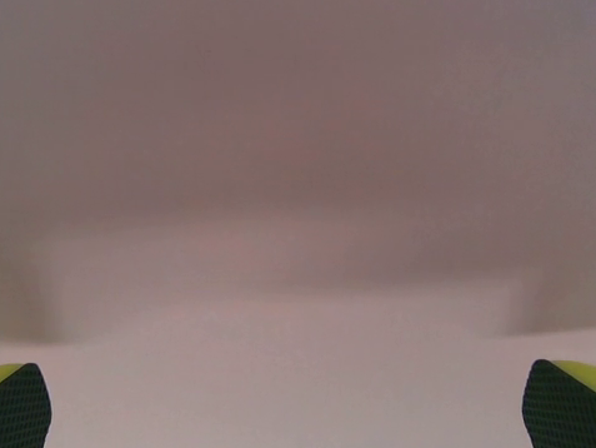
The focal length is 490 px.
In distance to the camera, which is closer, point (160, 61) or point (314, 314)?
point (160, 61)

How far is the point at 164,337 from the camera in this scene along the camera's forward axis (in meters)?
0.104

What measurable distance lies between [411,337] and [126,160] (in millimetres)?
68

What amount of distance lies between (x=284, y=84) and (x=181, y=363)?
63 mm

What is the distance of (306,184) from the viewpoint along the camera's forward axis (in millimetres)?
92

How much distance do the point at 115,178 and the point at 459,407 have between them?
0.296ft

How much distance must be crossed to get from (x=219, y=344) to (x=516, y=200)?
67 mm

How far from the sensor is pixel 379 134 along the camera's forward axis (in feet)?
0.290

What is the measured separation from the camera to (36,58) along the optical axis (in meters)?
0.080

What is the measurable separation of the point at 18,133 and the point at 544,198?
0.098 meters

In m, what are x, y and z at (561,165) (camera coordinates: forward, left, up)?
(0.093, -0.049, 0.011)

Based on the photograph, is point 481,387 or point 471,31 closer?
point 471,31

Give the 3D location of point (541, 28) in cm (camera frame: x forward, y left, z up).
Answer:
(8.2, -4.1, 3.3)

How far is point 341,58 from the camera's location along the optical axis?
0.271ft

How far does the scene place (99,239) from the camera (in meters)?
0.094

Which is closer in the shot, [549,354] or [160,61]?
[160,61]

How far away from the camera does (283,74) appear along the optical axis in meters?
0.083

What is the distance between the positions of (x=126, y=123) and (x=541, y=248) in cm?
8.3

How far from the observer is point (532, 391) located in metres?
0.093

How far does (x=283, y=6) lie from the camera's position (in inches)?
3.11

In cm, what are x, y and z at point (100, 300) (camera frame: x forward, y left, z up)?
(10.0, 4.1, -1.6)
